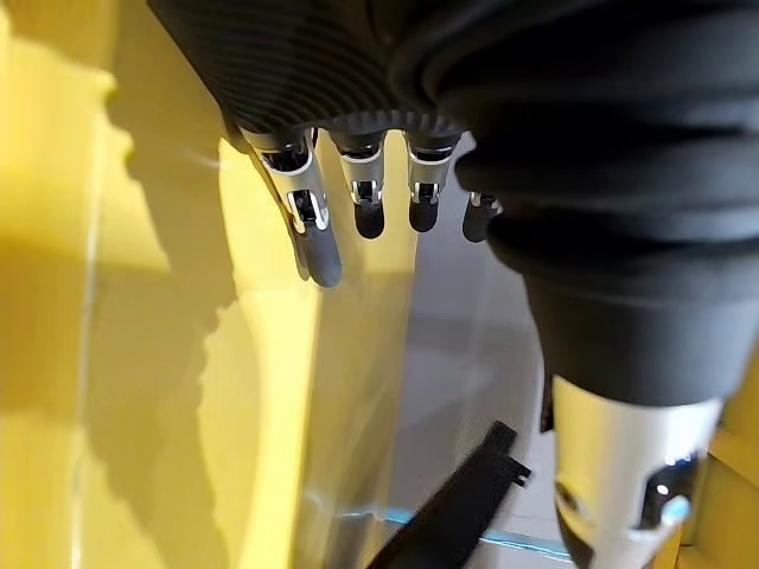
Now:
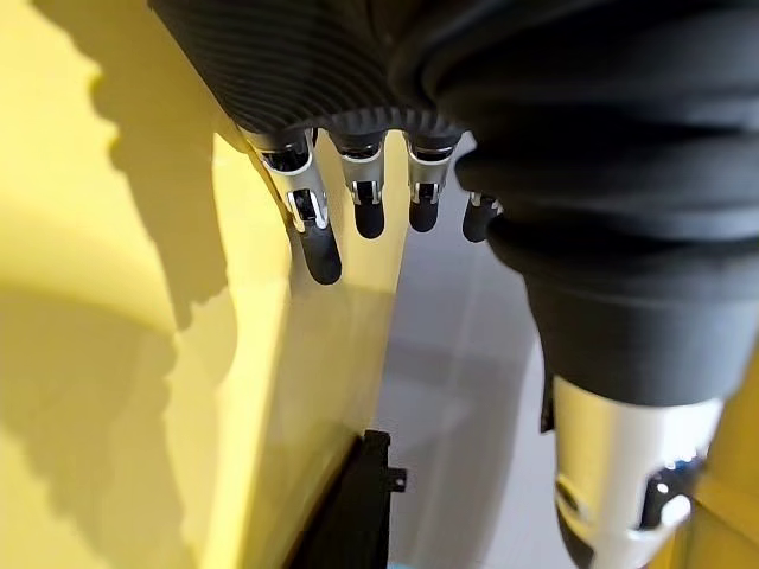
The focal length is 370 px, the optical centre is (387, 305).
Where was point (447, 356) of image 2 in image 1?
[467, 324]
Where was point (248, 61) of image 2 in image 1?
on the gripper
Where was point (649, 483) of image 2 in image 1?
on the gripper
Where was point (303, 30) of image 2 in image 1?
on the gripper
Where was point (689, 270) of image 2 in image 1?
on the gripper
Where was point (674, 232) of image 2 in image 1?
on the gripper
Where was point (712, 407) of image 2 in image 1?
on the gripper
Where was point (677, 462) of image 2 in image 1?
on the gripper
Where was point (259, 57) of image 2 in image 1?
on the gripper
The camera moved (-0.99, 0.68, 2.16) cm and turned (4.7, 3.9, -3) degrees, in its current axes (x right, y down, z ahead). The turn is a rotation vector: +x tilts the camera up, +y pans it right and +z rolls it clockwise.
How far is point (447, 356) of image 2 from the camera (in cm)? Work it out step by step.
Same point in image 1: (467, 324)
Lens distortion: small
With the camera's turn undone = (467, 324) rotated by (-4.7, -3.9, 3) degrees = (440, 358)
Disparity in x = 440 - 447 = -7 px, too small to triangulate
Depth by eye: about 61.8 cm
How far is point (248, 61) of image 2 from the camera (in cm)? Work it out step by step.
Same point in image 1: it moves with the camera, so can't triangulate
Depth by eye: about 7.4 cm
